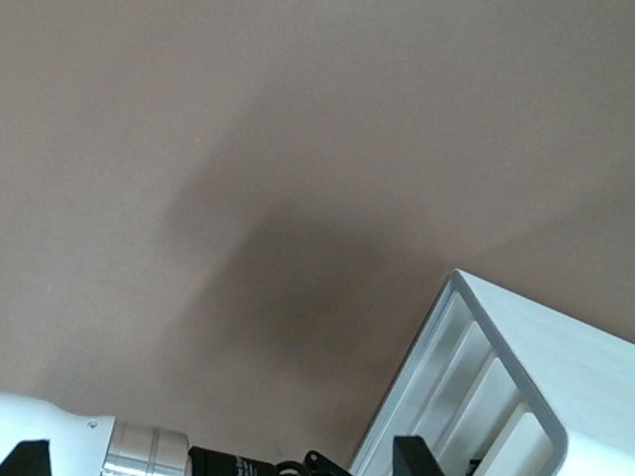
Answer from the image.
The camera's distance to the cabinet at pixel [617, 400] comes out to 384 mm.
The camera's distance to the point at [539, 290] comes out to 574 mm.
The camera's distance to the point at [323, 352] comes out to 596 mm.
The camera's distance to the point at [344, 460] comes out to 632 mm.
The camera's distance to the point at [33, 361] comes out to 605 mm.
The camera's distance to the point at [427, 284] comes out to 574 mm.
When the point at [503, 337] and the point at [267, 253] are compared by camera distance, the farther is the point at [267, 253].
